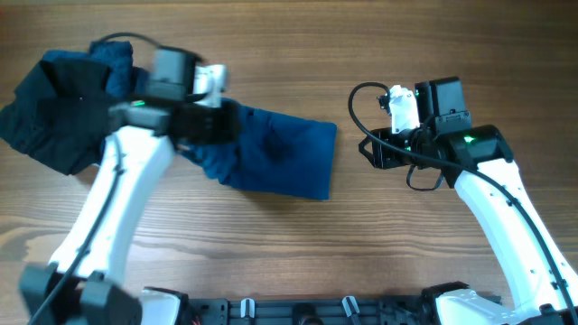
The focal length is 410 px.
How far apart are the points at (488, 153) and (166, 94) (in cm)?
42.2
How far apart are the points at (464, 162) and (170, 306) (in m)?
0.485
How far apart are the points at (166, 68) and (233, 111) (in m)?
0.135
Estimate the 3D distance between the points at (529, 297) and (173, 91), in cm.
48.4
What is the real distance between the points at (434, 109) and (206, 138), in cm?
34.7
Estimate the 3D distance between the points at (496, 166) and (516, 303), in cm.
15.6
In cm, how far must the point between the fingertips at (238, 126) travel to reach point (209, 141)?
10.2
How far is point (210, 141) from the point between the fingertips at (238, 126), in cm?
10.3
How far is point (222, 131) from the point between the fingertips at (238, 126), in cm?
10.3
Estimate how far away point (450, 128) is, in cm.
56.9
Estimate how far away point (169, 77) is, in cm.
55.8
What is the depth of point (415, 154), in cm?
64.1
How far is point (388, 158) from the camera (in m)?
0.675
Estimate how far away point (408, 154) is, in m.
0.648
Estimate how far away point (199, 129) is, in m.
0.621
